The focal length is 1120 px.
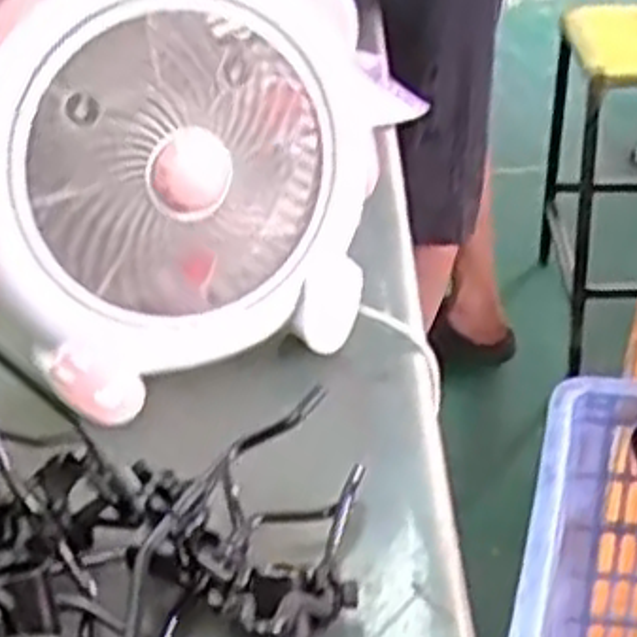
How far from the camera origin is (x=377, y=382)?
27.43 inches

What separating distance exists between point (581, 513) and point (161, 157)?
542mm

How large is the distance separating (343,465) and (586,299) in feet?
4.131

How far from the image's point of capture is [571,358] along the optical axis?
194.1 cm

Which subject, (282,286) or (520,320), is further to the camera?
(520,320)

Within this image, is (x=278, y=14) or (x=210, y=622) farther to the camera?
(x=278, y=14)

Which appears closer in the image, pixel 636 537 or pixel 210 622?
pixel 210 622

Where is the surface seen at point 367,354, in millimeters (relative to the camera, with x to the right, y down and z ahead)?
(31, 23, 715)

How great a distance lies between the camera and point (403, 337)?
2.380 ft

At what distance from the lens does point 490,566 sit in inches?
63.10

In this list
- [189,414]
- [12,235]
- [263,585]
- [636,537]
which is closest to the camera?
[263,585]

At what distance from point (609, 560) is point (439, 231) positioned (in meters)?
0.649

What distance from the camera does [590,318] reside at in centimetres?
183.7

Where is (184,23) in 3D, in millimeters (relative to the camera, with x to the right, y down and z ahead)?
(-70, -155, 616)

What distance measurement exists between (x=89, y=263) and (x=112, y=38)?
0.408 ft

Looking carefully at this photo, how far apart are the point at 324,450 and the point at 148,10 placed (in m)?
0.252

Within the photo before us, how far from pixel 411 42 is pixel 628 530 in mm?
685

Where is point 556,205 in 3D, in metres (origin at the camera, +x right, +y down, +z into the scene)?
(0.443, -0.211, 2.082)

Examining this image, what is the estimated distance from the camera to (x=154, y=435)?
26.74 inches

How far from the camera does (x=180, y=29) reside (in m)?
0.615

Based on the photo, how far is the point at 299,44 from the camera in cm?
64.3

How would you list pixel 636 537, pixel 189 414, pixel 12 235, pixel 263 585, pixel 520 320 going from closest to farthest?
pixel 263 585
pixel 12 235
pixel 189 414
pixel 636 537
pixel 520 320

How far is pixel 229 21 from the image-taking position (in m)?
0.622
